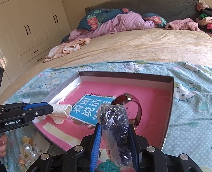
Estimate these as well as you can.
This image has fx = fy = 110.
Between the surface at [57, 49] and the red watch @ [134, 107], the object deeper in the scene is the surface at [57, 49].
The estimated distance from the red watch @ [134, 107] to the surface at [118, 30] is 1367 millimetres.
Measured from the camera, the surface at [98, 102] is 265 millimetres away.
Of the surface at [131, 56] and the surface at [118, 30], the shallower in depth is the surface at [131, 56].
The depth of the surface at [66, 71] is 532 millimetres.
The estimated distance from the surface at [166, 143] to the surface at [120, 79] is 203 millimetres.
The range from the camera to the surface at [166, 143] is 140 millimetres.
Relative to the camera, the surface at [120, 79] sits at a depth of 305 millimetres.
